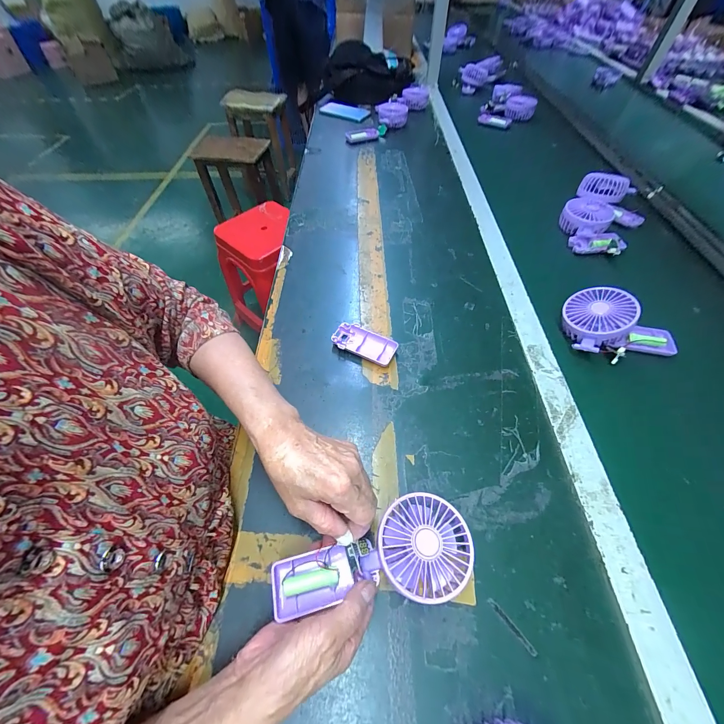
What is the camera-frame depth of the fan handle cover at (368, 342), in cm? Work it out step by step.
Edge pixels: (334, 332), (394, 356)
Real size parallel to the image plane: about 9.5 cm
Size in pixels = sqrt((394 - 334)^2 + (356 - 332)^2) = 65 px
Focal length: about 310 px
Distance from the camera = focal length * real size / size in pixels = 310 * 9.5 / 65 = 45.3 cm
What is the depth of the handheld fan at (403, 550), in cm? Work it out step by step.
Edge pixels: (270, 569), (473, 545)
Real size parallel to the image plane: about 18.8 cm
Size in pixels = sqrt((473 - 270)^2 + (569 - 545)^2) = 204 px
Distance from the camera = focal length * real size / size in pixels = 310 * 18.8 / 204 = 28.6 cm
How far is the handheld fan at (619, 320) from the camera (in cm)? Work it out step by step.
Edge pixels: (563, 332), (670, 333)
Real size parallel to the image plane: about 15.2 cm
Size in pixels = sqrt((670 - 563)^2 + (333 - 332)^2) = 107 px
Distance from the camera = focal length * real size / size in pixels = 310 * 15.2 / 107 = 44.0 cm
